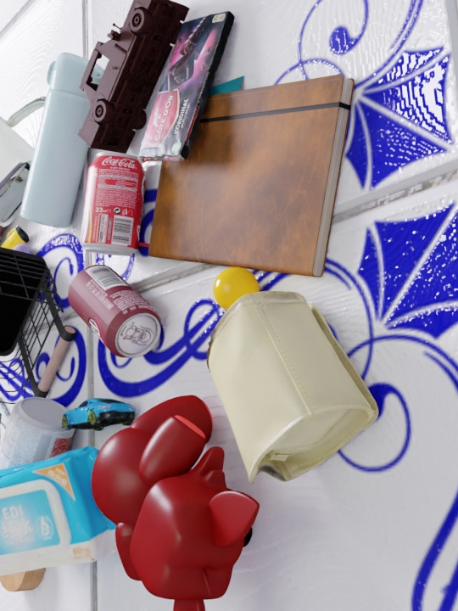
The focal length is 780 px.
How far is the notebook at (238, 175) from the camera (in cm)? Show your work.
Opposite edges: (159, 172), (340, 172)
Real size across the line of sight: about 16.9 cm
Size in the image = 340 - 159 = 181 px
Depth = focal length * real size / size in the image = 780 * 16.9 / 181 = 72.8 cm
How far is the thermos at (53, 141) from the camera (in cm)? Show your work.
Opposite edges: (79, 55), (46, 224)
Real size across the line of sight: about 21.3 cm
Size in the image = sqrt((79 - 46)^2 + (224 - 55)^2) = 172 px
Depth = focal length * real size / size in the image = 780 * 21.3 / 172 = 96.6 cm
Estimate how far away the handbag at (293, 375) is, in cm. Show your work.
Opposite edges: (230, 305), (326, 460)
Real size across the line of sight: about 14.3 cm
Size in the image = sqrt((326 - 230)^2 + (460 - 305)^2) = 182 px
Depth = focal length * real size / size in the image = 780 * 14.3 / 182 = 61.3 cm
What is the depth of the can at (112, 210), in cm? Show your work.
Opposite edges: (116, 153), (108, 254)
Real size across the line of sight: about 11.1 cm
Size in the image = sqrt((116 - 108)^2 + (254 - 153)^2) = 101 px
Depth = focal length * real size / size in the image = 780 * 11.1 / 101 = 85.7 cm
